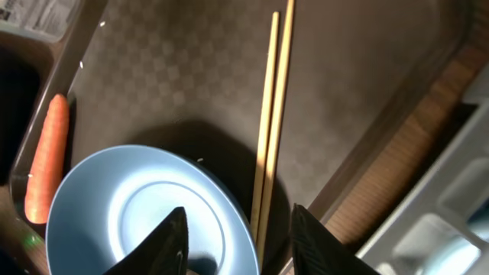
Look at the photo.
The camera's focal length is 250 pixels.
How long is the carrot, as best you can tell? 5.4 in
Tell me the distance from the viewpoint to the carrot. 10.1 in
